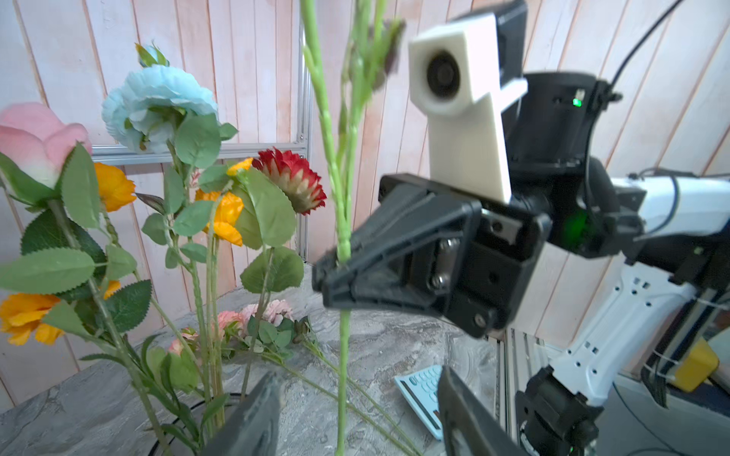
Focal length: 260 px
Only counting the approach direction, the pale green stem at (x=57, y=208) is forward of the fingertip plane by 9.7 centimeters.
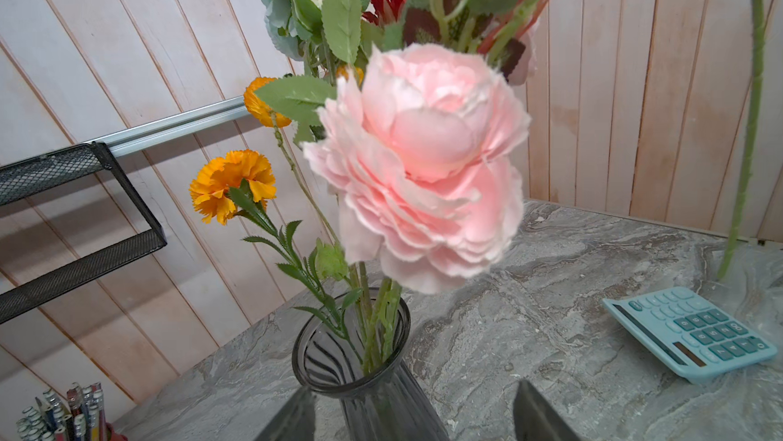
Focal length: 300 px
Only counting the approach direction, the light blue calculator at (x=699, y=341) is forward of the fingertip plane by 19.7 centimeters.
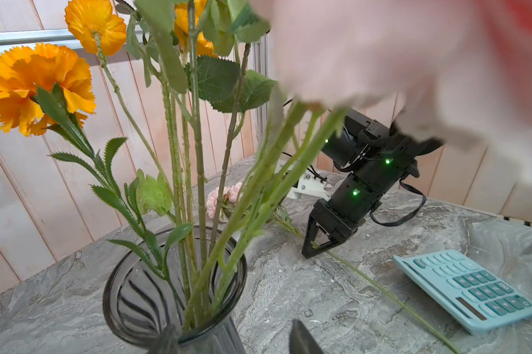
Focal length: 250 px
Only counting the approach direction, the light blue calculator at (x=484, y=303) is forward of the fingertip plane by 16.4 centimeters.
